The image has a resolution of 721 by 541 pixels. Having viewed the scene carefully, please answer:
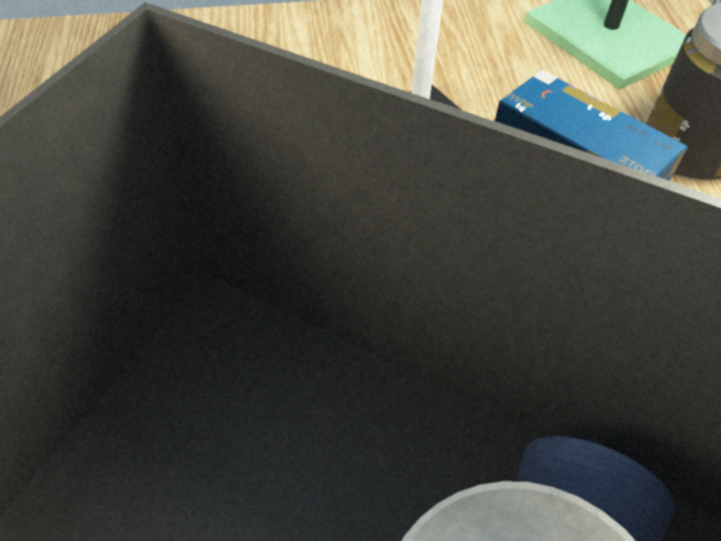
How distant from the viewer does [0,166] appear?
0.309m

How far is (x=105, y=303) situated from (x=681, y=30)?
0.617 meters

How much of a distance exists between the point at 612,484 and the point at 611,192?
0.491ft

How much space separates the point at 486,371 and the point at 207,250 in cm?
20.7

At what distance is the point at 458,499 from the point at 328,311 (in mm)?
174

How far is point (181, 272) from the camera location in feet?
1.623

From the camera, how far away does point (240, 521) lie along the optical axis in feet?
1.370

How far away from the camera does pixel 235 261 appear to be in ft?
1.617

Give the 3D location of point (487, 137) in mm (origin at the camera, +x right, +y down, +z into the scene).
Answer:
(54, -56, 312)

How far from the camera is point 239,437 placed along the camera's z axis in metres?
0.450

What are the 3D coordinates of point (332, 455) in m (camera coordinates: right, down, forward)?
(-0.018, 0.114, 0.445)

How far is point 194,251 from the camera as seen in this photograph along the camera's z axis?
0.500m

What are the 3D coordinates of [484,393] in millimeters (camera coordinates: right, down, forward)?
(77, 77, 458)

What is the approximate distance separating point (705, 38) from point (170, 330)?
1.413ft

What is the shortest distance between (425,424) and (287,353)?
0.103m

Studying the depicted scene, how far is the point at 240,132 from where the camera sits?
1.279 feet

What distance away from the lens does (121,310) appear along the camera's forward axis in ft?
1.458

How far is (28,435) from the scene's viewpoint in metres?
0.406
